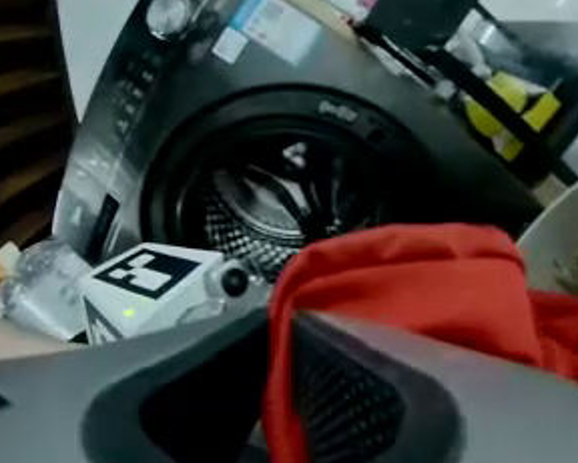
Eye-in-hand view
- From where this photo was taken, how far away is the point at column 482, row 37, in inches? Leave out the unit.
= 37.8
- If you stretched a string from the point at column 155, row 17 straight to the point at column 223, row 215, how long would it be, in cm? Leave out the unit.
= 64.4
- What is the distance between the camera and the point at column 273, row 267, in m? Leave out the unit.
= 0.890
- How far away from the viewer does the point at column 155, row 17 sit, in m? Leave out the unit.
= 0.306
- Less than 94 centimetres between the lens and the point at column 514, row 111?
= yes
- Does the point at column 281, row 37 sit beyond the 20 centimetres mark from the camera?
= yes
